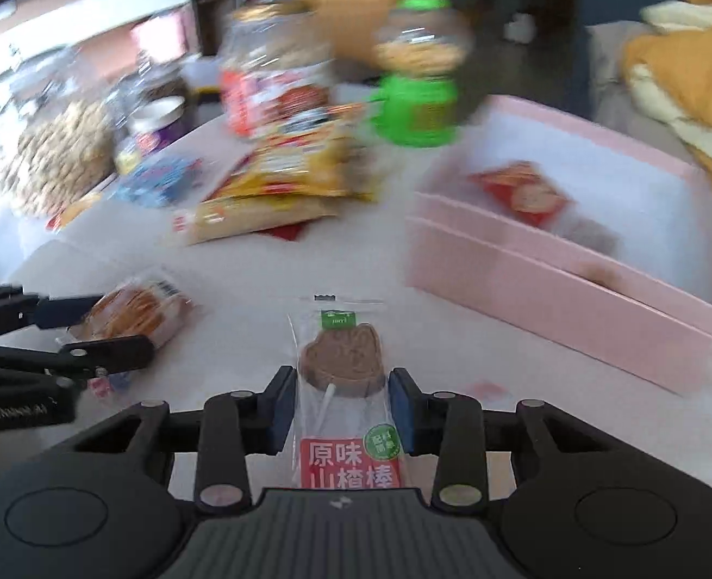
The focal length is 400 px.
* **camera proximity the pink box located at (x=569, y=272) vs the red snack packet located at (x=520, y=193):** the pink box
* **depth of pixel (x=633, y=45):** 76.4 cm
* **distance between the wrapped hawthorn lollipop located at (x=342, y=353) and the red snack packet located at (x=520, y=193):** 23.7 cm
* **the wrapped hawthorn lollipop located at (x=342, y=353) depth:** 13.5 cm
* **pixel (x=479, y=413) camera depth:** 8.6 cm
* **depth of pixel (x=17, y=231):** 53.3 cm
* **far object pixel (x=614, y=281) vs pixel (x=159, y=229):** pixel (x=159, y=229)
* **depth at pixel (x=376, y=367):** 13.1 cm
